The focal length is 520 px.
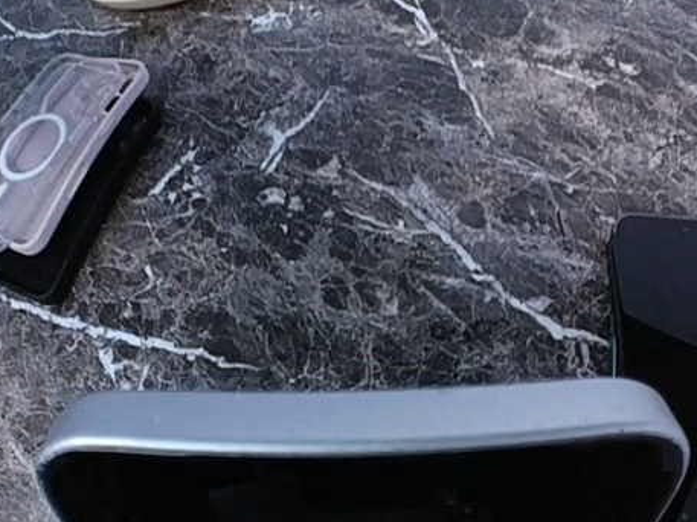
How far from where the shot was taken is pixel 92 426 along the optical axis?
45mm

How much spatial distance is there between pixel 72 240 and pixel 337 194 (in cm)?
16.5

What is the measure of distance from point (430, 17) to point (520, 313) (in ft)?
0.736

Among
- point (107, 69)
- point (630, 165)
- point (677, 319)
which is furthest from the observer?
point (107, 69)

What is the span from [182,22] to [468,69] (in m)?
0.227

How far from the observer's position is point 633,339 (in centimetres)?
21.3

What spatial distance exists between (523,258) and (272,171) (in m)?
0.150

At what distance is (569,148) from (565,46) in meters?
0.093

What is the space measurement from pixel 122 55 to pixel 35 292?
20.0cm

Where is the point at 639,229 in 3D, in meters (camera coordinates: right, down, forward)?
(0.147, -0.017, 0.237)

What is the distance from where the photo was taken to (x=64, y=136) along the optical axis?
0.301 meters

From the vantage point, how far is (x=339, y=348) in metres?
0.253

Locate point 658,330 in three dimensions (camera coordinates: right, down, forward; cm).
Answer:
(14.4, 3.1, 21.3)

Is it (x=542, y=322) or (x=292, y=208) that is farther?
(x=292, y=208)

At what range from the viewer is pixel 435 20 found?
13.54 inches

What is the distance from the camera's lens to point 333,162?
29.9cm

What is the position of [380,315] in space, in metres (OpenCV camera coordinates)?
(0.016, 0.027, 0.258)

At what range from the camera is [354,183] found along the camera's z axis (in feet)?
0.956

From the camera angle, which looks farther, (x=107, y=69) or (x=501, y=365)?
(x=107, y=69)

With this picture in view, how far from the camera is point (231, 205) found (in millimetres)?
294

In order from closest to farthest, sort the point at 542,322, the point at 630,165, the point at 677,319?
the point at 677,319
the point at 542,322
the point at 630,165

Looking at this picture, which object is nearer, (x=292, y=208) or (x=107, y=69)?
(x=292, y=208)

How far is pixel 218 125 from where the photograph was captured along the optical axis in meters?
0.321
